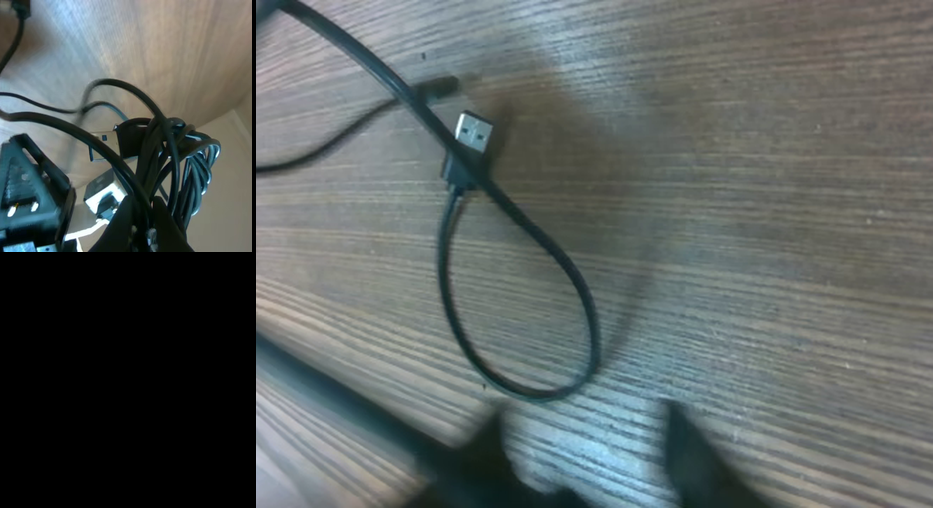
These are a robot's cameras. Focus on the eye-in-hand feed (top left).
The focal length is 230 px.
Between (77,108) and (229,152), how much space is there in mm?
702

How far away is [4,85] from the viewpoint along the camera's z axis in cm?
24.3

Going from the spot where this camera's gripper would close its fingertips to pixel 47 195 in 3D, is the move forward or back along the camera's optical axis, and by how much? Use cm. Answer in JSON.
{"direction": "forward", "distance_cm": 11.4}

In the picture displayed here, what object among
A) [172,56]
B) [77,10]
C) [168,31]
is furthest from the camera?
[172,56]

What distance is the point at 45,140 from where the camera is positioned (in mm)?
399

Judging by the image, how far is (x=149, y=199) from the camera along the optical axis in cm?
9.5

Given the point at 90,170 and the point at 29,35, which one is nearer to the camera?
the point at 29,35

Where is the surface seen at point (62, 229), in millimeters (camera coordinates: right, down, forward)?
(-59, 97, 216)

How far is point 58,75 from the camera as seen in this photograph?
0.871ft

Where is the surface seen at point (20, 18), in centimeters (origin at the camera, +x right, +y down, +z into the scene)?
(-8.3, -8.4, 18.4)

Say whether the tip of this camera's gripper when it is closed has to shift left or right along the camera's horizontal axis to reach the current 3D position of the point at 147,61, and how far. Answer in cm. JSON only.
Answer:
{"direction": "right", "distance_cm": 2.3}

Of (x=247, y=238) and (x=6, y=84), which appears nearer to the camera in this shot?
(x=6, y=84)

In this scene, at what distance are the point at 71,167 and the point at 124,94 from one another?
12.69 inches

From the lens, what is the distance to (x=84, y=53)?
0.817ft

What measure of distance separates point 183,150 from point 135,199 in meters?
0.046

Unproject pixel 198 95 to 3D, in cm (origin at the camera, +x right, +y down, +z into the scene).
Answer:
(17.6, -7.4, 53.9)

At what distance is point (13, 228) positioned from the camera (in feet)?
0.682

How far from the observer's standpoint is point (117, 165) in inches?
3.72

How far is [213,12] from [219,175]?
2.261 feet

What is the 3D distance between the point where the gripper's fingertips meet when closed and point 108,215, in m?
0.147

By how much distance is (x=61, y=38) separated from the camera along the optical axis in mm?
218

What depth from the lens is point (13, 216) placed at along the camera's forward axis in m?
0.207

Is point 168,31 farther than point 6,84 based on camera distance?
Yes

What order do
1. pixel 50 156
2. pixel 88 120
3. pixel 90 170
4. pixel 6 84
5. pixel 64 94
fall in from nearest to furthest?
pixel 6 84, pixel 64 94, pixel 88 120, pixel 50 156, pixel 90 170

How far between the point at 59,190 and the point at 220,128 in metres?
0.780

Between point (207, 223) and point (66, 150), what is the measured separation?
603mm

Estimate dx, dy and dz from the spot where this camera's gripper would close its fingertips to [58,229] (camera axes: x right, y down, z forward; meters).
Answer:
(-0.067, 0.060, 0.116)
